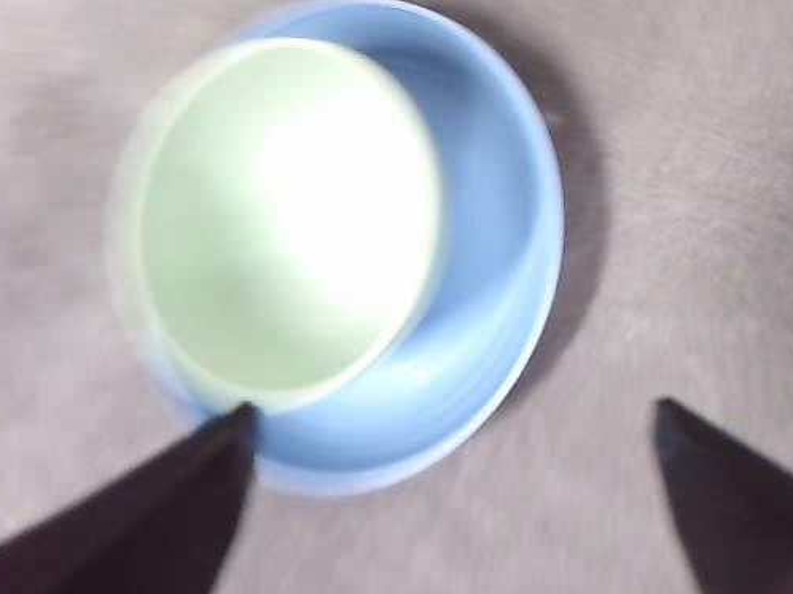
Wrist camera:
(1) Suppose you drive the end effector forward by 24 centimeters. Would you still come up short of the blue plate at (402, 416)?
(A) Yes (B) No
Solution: (B) No
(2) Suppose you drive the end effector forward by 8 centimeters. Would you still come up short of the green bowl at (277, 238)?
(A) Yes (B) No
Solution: (A) Yes
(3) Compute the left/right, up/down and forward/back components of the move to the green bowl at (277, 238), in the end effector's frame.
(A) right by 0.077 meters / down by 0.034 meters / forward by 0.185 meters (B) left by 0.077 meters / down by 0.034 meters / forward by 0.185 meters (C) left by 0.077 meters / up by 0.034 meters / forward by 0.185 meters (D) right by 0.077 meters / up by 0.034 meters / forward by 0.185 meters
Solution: (B) left by 0.077 meters / down by 0.034 meters / forward by 0.185 meters
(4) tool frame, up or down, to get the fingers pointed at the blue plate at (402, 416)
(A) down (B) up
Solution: (A) down
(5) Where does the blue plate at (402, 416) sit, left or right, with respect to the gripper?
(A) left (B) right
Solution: (A) left
